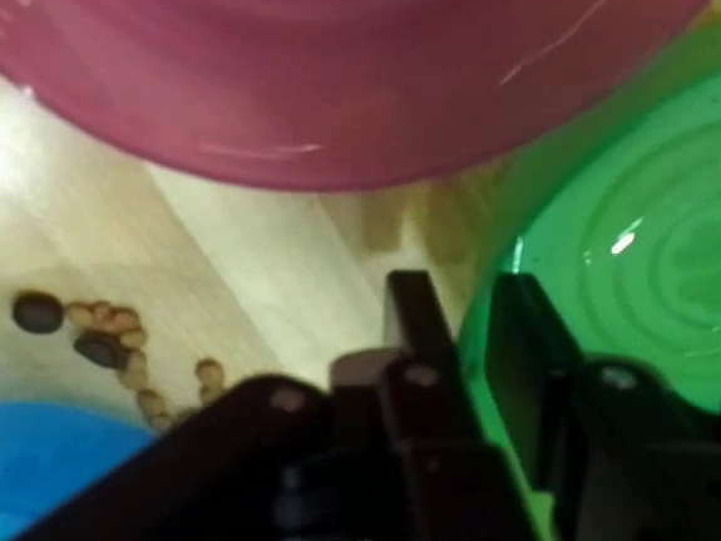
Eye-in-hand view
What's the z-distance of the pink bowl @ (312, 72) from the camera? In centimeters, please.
Around 15.2 centimeters.
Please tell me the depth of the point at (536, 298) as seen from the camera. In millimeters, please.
Somewhere near 159 millimeters.
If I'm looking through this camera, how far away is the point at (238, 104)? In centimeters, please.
It's 13.7 centimeters away.
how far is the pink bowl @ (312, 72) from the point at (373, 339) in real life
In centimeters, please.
Straight line: 6.3 centimeters.
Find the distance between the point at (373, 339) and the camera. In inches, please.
Somewhere near 7.6 inches.
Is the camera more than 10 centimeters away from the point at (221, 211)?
yes
